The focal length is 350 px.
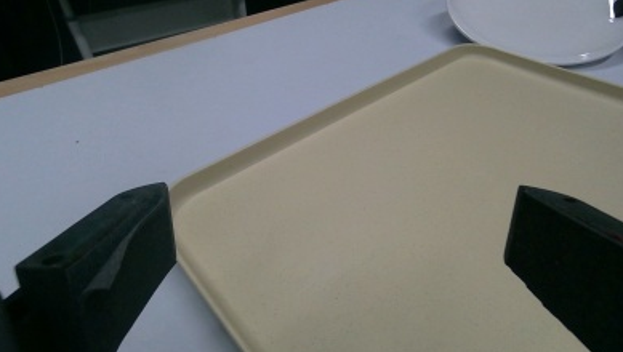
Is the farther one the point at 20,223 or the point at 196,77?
the point at 196,77

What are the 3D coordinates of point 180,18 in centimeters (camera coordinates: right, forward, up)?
(-63.8, 167.6, 76.5)

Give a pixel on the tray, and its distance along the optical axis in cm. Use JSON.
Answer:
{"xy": [407, 210], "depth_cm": 22.1}

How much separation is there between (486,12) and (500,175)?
1.017 feet

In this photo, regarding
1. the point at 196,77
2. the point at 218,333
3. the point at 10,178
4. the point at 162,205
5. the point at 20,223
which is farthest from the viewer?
the point at 196,77

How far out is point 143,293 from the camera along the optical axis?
0.073 meters

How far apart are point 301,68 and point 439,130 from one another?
0.168m

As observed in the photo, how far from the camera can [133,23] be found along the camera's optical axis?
61.88 inches

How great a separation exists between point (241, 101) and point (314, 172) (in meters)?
0.123

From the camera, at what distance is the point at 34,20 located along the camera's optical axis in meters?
1.356

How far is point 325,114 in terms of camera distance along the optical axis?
0.939 feet

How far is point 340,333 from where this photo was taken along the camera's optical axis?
16.3 centimetres

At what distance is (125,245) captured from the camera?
6.7 cm

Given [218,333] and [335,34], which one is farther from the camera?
[335,34]

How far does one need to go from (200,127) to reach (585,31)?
17.74 inches

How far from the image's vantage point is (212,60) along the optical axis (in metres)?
0.395

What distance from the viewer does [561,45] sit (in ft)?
1.328

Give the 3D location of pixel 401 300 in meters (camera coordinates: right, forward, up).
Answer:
(0.045, 0.176, -0.063)
